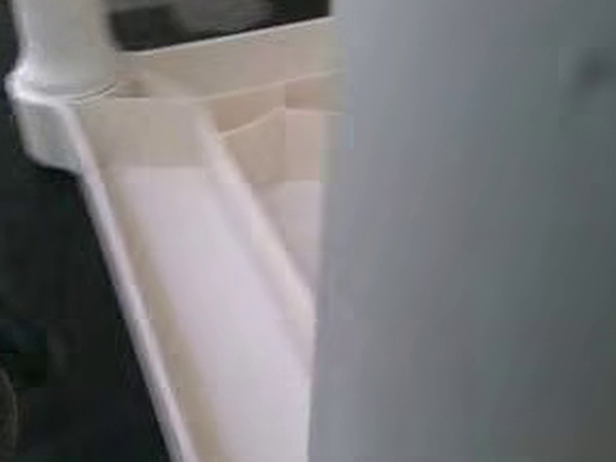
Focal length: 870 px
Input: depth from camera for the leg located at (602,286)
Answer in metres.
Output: 0.067 m.
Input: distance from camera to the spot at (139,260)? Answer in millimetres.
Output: 298 mm.
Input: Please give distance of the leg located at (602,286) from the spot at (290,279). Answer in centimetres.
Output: 22.5 cm.
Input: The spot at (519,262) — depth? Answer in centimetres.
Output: 6.8 cm.
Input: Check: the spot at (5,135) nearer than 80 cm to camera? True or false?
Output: True.
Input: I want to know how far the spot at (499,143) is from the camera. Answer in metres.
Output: 0.066 m.
